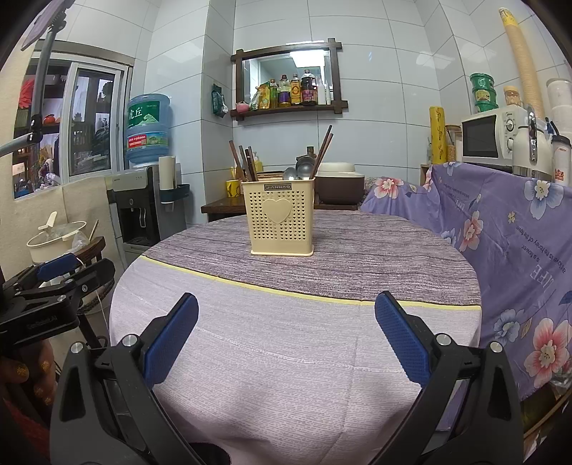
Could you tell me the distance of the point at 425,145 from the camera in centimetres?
117.8

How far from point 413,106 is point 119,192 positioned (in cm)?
187.2

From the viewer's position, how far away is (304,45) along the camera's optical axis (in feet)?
3.562

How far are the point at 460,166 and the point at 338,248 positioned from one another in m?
0.802

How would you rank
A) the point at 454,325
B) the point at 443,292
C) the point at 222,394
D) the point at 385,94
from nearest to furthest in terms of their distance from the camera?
the point at 222,394
the point at 454,325
the point at 443,292
the point at 385,94

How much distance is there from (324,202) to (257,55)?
117.6cm

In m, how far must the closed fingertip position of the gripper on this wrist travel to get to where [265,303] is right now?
0.187

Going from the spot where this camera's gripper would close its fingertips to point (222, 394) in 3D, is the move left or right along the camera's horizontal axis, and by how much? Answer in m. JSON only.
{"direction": "left", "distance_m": 0.059}

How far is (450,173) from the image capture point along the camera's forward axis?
835 mm

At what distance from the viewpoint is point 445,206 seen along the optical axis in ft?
2.873

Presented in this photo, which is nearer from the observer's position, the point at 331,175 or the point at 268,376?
the point at 268,376

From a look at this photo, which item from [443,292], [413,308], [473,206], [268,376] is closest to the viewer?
[268,376]

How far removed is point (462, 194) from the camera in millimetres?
736

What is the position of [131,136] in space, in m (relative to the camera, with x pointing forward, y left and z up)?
(0.867, 0.814, 0.492)

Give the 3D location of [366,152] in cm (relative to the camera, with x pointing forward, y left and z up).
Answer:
(129.0, -51.7, 49.9)

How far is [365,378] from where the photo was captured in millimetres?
162

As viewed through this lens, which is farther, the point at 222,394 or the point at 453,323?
the point at 453,323

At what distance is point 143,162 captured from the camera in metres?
0.961

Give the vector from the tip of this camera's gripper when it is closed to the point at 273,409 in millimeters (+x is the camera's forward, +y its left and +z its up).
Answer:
(10, 12, -113)

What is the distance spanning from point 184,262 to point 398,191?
86.5cm

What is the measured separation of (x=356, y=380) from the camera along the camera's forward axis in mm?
162

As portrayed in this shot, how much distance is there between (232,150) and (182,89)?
1015 millimetres

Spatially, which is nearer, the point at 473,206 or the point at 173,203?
the point at 473,206

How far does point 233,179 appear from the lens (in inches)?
57.17

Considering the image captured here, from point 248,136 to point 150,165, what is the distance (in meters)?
0.732

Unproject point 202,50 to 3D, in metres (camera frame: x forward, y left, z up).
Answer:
(0.896, 0.493, 1.052)

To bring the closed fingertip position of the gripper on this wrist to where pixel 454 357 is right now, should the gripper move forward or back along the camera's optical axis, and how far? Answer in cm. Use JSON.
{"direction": "back", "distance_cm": 8.1}
